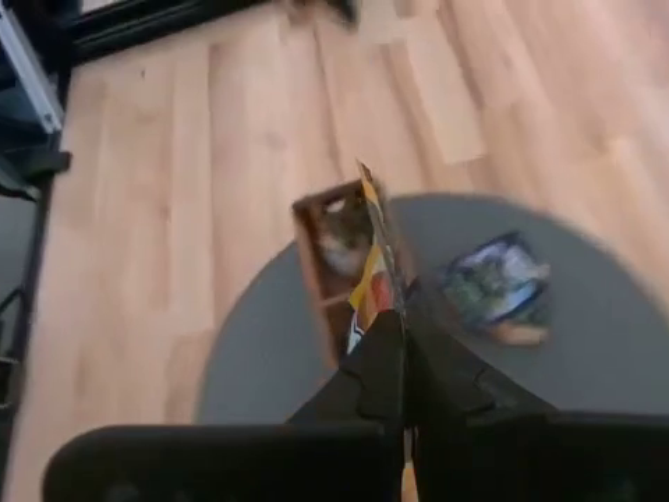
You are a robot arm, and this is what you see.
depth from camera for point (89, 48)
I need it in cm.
The camera is 60.4cm from point (89, 48).
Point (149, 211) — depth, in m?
About 0.479m from the camera.
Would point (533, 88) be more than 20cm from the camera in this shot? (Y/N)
Y
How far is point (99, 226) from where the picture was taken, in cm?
Point (99, 226) sits about 48.7cm away.
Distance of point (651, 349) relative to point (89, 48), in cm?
Approximately 70.4cm.
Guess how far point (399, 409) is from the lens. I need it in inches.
Roughly 2.5in from the viewpoint.
